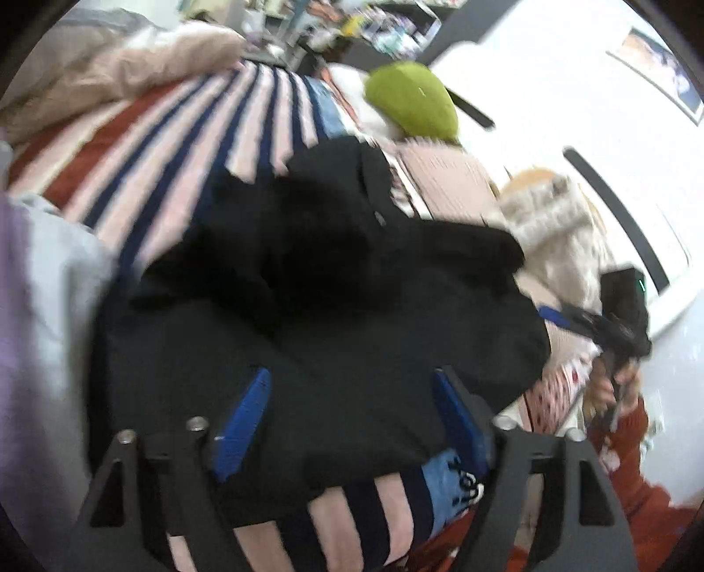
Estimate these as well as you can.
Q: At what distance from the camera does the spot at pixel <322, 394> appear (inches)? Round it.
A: 8 inches
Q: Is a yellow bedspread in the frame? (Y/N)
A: N
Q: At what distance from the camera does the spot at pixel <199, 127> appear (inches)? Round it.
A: 14 inches
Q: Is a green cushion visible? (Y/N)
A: Y
